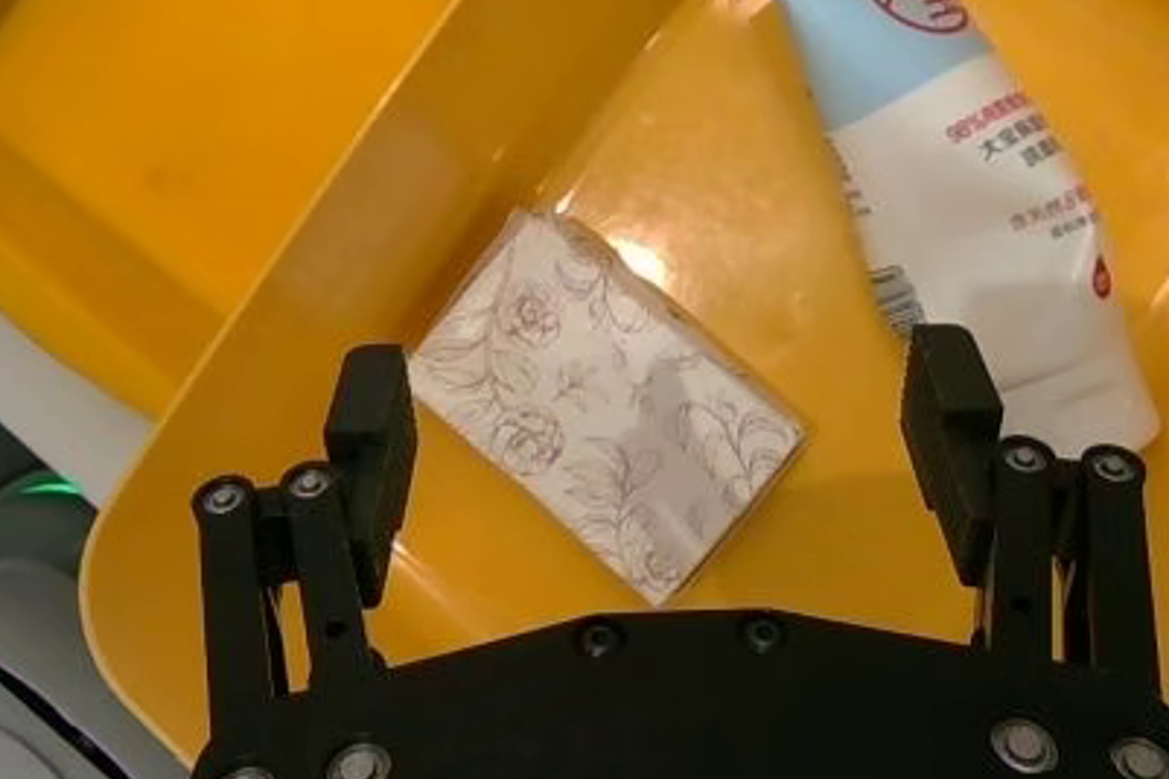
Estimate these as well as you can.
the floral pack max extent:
4 in.
